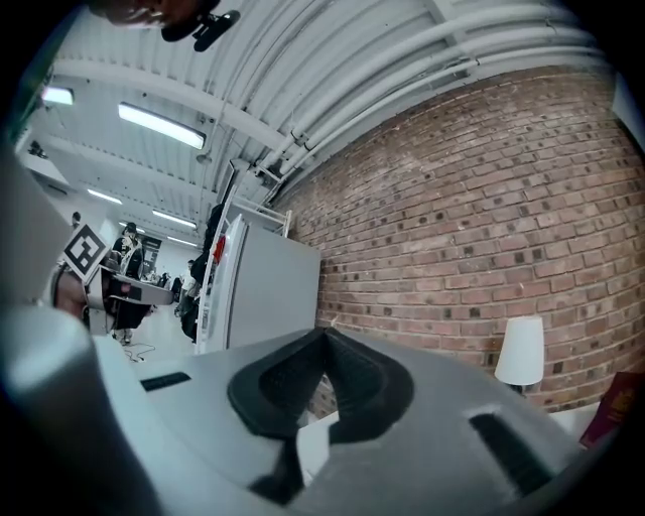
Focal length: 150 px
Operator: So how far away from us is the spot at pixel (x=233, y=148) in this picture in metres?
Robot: 1.66
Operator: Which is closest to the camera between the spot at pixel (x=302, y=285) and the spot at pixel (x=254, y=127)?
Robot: spot at pixel (x=302, y=285)
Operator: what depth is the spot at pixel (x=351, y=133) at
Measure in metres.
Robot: 1.20
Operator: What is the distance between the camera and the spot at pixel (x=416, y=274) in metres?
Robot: 0.61
